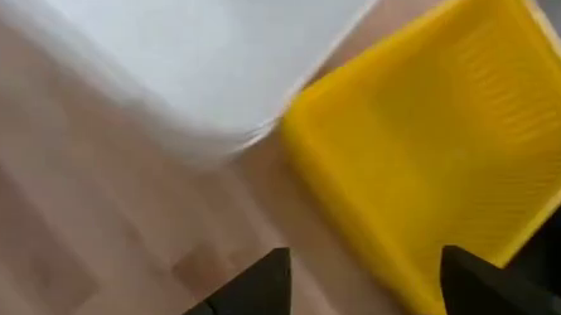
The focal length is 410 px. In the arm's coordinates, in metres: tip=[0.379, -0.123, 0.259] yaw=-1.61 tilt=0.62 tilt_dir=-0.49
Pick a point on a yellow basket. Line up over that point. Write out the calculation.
Yellow basket: at (387, 141)
Going straight down, the gripper lands at: (252, 270)
Offset right in the picture ≈ 0.127 m
Offset up in the picture ≈ 0.128 m
Picture right, in the arm's axes = (cos(yaw), sin(yaw)) = (cos(-1.61), sin(-1.61)) = (-0.039, -0.999)
Picture up, in the arm's axes = (-sin(yaw), cos(yaw)) = (0.999, -0.039)
Move = offset right × picture right + offset up × picture up = 0.127 × (-0.039, -0.999) + 0.128 × (0.999, -0.039) = (0.123, -0.132) m
Target = tip + move = (0.379, -0.123) + (0.123, -0.132) = (0.502, -0.255) m
Length of the move = √(0.123² + (-0.132)²) = 0.180 m
Lined up to begin with (within 0.02 m)? 0.180 ≥ 0.02, so no
